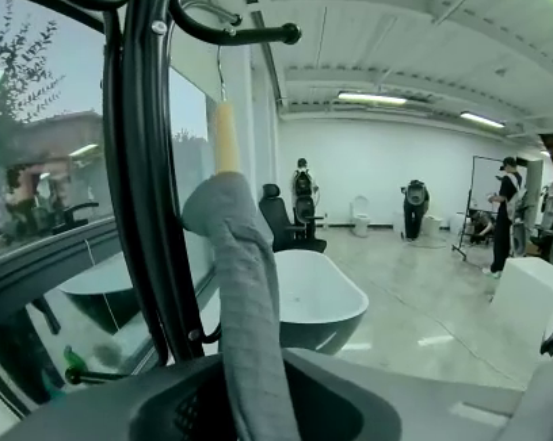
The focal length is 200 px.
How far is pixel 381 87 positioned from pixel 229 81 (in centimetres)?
272.6

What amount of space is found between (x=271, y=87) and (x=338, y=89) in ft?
3.95

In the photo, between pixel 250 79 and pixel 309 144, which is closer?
pixel 250 79

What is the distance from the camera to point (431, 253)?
117.99 inches

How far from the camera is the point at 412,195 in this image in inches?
142.49

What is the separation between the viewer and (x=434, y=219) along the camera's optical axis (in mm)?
3782

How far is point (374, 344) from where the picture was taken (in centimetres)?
132.4

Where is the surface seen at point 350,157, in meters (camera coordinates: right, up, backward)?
(1.519, 1.323, -4.138)

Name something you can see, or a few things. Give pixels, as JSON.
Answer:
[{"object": "grey cloth", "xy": [251, 314]}]

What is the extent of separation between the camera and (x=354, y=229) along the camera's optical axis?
14.083 ft

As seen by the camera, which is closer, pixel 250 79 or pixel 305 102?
pixel 250 79

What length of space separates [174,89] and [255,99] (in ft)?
5.78

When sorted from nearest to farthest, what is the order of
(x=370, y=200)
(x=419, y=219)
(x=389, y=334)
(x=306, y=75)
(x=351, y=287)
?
(x=351, y=287) < (x=389, y=334) < (x=306, y=75) < (x=419, y=219) < (x=370, y=200)

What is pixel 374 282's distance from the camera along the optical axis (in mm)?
2240

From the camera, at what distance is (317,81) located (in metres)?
2.92

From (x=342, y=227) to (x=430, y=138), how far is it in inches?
109.39

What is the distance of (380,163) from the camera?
13.371ft

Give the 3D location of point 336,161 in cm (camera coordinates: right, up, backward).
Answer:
(124.5, 123.6, -419.2)
